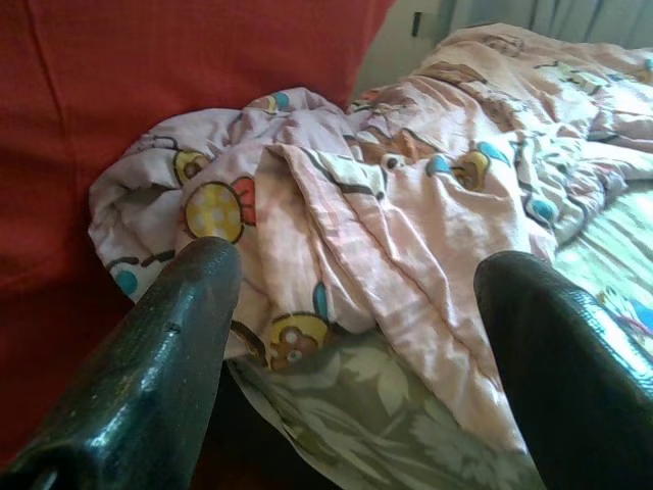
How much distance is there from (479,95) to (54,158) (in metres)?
0.766

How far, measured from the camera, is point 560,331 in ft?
0.223

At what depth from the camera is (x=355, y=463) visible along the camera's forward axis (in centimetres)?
46.1

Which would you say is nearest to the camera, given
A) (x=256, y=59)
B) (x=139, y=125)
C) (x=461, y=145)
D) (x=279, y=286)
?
(x=279, y=286)

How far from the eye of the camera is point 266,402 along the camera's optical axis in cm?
53.1

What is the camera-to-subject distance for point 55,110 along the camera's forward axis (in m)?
0.367

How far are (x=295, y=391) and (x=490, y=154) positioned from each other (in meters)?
0.362

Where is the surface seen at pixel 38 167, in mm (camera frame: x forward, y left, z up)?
(383, 271, 76)

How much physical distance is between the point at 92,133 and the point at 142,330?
436 millimetres

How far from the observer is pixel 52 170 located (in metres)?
0.399

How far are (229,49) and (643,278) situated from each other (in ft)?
1.916

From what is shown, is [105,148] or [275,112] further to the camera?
[275,112]

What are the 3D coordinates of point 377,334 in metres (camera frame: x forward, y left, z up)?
(0.411, -0.049, -0.086)

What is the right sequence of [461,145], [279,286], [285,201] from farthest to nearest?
[461,145] → [285,201] → [279,286]

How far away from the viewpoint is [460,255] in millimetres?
419

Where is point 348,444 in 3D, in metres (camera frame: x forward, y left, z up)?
(0.452, -0.022, -0.215)

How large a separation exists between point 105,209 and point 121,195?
2.4cm

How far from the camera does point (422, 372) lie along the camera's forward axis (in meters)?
0.370

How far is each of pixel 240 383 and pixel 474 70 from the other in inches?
35.01

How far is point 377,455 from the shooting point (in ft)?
1.435

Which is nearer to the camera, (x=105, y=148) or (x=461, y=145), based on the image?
(x=105, y=148)

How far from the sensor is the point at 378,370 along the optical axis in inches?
15.86

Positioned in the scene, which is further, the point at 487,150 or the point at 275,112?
the point at 275,112
